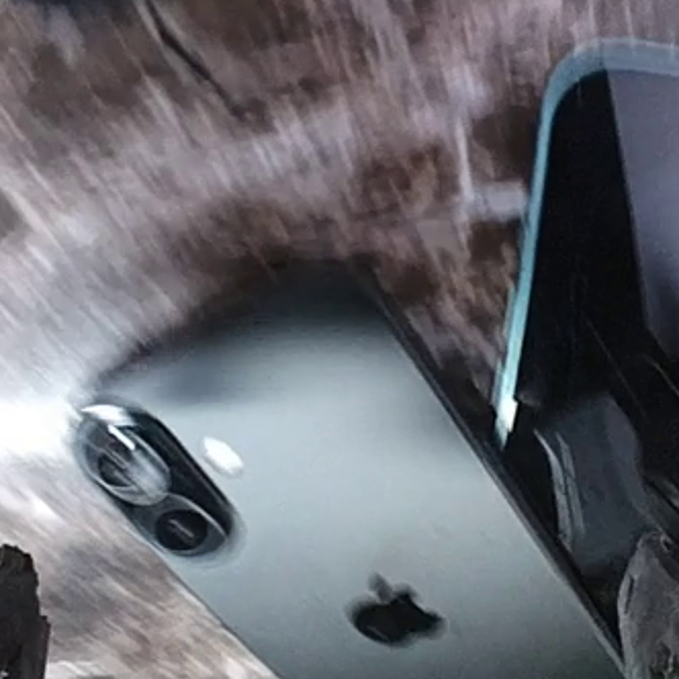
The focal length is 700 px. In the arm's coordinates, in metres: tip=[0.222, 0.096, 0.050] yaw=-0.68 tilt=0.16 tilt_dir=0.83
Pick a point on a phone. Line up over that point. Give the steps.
Phone: pixel (285, 453)
Going straight down, the gripper lands at: (334, 475)
Gap right in the picture ≈ -0.009 m
Gap up in the picture ≈ 0.004 m
Picture right, in the arm's axes = (cos(yaw), sin(yaw)) = (cos(-0.68), sin(-0.68)) = (0.778, -0.629)
Picture up, in the arm's axes = (-sin(yaw), cos(yaw)) = (0.629, 0.778)
Move = gap right · picture right + gap up · picture up = -0.009 · (0.778, -0.629) + 0.004 · (0.629, 0.778) = (-0.004, 0.009) m
New position = tip + move = (0.222, 0.096) + (-0.004, 0.009) = (0.218, 0.105) m
Length of the move = √((-0.004)² + 0.009²) = 0.010 m
Already lined up (within 0.02 m)? 0.010 < 0.02, so yes
